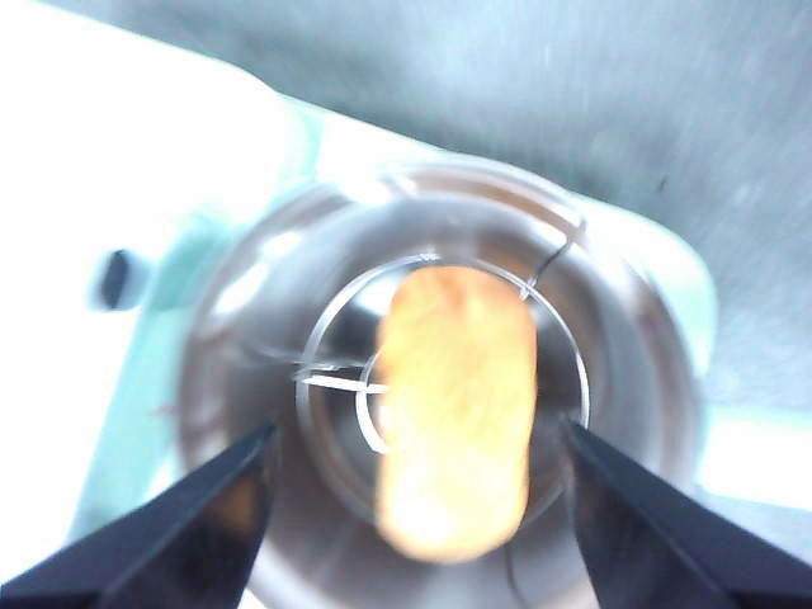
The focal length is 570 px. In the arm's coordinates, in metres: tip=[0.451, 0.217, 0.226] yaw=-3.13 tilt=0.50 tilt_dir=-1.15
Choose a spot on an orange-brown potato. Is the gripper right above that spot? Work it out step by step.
Orange-brown potato: at (458, 329)
Where the gripper would land: (460, 410)
Offset right in the picture ~ -0.001 m
Offset up in the picture ~ 0.027 m
Picture right, in the arm's axes = (cos(yaw), sin(yaw)) = (cos(-3.13), sin(-3.13)) = (-1.000, -0.012)
Picture up, in the arm's axes = (-sin(yaw), cos(yaw)) = (0.012, -1.000)
Move = offset right * picture right + offset up * picture up = -0.001 * (-1.000, -0.012) + 0.027 * (0.012, -1.000) = (0.001, -0.027) m
New position = tip + move = (0.451, 0.217) + (0.001, -0.027) = (0.452, 0.190) m
Length of the move = sqrt(0.001**2 + (-0.027)**2) = 0.027 m
Lined up (within 0.02 m)? 0.027 >= 0.02, so no
